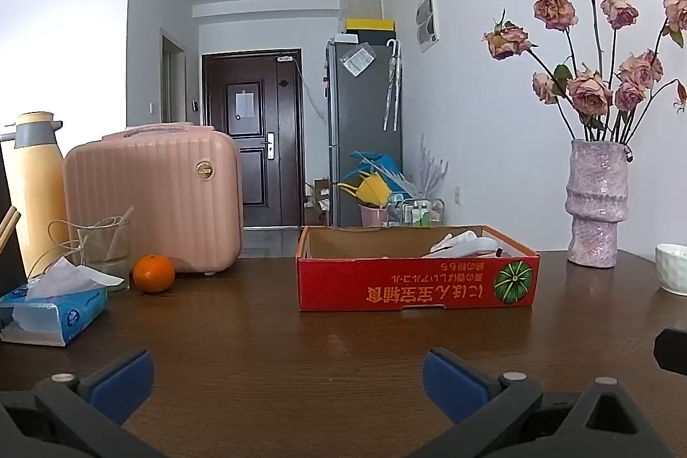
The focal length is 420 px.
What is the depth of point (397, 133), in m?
3.079
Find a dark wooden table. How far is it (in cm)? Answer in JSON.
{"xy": [246, 340], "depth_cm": 44.9}
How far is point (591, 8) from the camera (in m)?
0.767
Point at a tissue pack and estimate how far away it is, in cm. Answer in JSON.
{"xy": [52, 318], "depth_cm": 41.1}
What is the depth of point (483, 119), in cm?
160.5
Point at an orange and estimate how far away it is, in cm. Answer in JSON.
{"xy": [153, 273], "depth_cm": 59.1}
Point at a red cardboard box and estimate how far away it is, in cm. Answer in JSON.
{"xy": [415, 285], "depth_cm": 50.3}
